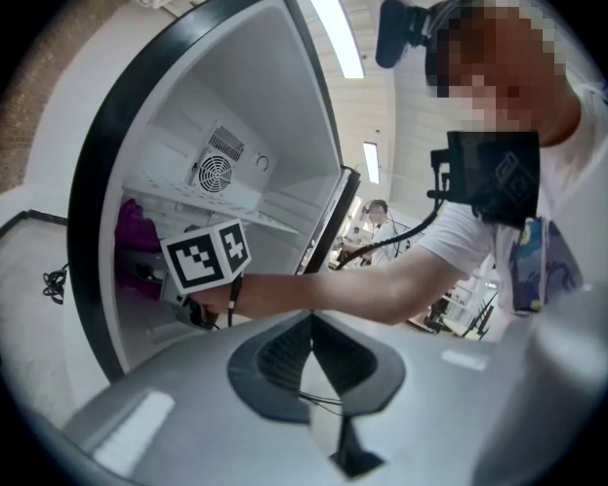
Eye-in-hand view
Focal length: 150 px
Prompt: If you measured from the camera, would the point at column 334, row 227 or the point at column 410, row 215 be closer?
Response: The point at column 334, row 227 is in front.

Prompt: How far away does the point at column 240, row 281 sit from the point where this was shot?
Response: It's 17.7 centimeters away.

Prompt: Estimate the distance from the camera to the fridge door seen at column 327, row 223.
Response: Estimated at 38.9 centimeters.

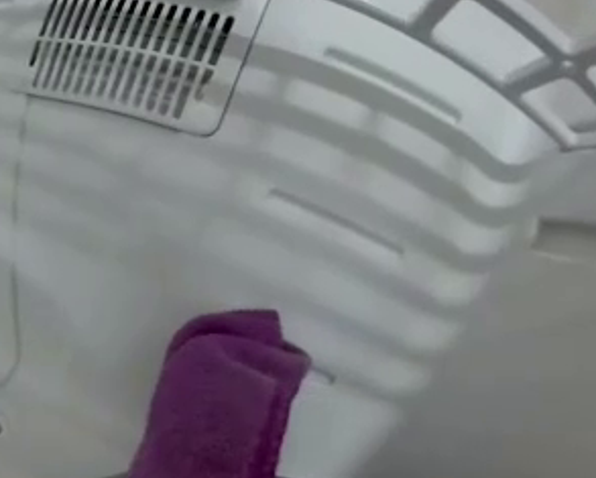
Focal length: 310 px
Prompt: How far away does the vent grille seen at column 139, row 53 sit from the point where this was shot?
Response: It's 11.1 centimeters away.

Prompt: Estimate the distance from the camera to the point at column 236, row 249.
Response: Estimated at 11.9 centimeters.

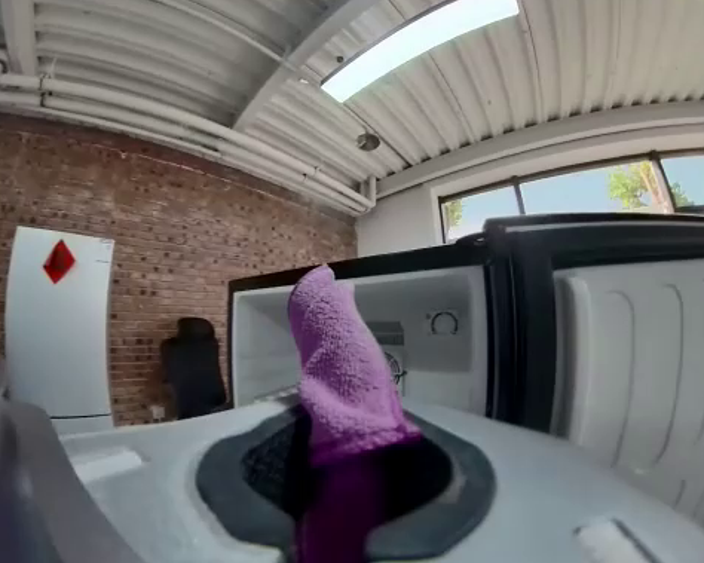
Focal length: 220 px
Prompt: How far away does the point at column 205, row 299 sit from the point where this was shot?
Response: It's 151.5 centimeters away.

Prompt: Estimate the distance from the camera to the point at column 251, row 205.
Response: Estimated at 185.0 centimeters.

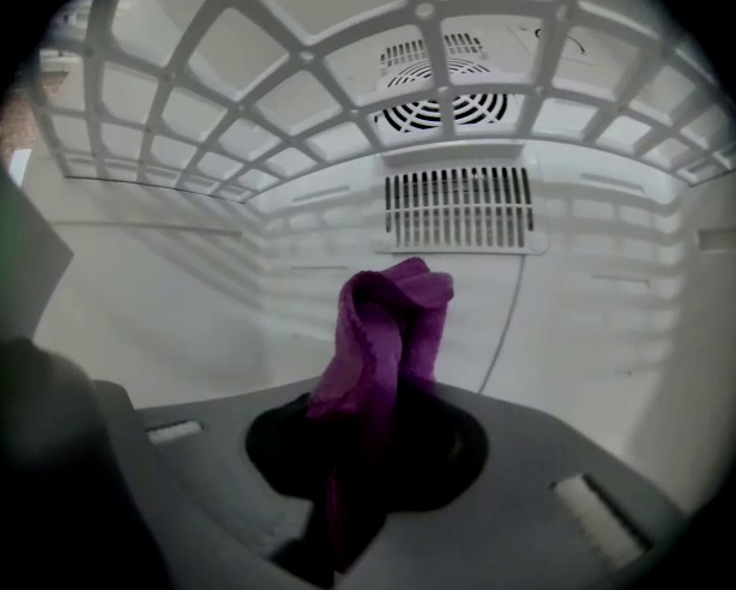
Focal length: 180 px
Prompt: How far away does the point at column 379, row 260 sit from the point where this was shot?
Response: It's 11.4 centimeters away.

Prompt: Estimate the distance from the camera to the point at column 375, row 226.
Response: Estimated at 11.2 centimeters.

